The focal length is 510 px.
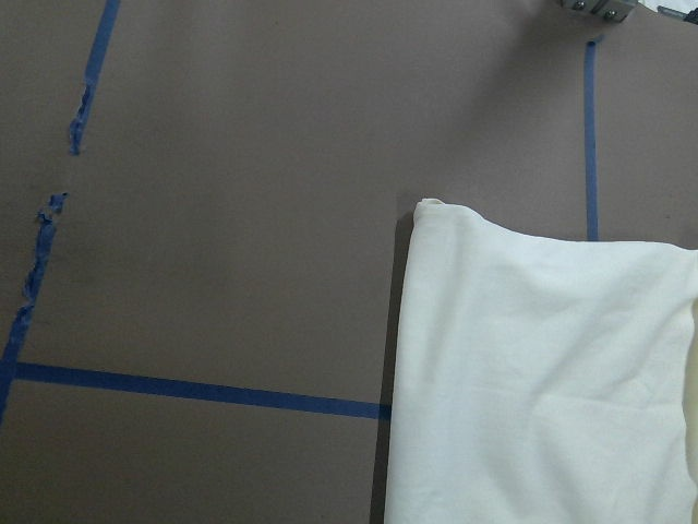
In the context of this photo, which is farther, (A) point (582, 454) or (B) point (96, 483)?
(A) point (582, 454)

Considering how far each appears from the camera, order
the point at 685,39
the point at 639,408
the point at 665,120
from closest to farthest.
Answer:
the point at 639,408 → the point at 665,120 → the point at 685,39

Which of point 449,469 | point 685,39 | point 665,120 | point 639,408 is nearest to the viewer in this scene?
point 449,469

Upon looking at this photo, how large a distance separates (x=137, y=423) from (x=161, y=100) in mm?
222

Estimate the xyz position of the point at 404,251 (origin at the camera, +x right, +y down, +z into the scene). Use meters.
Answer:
(0.040, -0.010, 0.375)

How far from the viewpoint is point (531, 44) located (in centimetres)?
44.9

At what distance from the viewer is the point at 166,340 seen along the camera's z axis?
325mm

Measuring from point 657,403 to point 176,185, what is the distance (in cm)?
38.9

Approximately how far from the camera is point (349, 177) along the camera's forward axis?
0.380 m

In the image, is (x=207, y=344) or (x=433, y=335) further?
(x=433, y=335)

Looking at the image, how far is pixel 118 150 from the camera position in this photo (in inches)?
13.78

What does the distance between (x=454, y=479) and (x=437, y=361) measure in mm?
78

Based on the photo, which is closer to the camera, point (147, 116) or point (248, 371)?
point (248, 371)

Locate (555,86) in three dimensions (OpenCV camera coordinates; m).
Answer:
(0.180, -0.155, 0.442)

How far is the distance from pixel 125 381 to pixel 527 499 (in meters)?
0.276

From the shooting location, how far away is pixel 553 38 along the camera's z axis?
456 millimetres

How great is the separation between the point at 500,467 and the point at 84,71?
401 mm

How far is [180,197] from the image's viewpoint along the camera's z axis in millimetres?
350

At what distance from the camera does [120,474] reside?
0.989 ft

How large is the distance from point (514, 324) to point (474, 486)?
0.381 ft

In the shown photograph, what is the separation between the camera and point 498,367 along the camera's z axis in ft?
1.188

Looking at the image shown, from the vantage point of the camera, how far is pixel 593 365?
37.9 cm

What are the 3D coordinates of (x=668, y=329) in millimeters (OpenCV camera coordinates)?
(253, 51, 401)
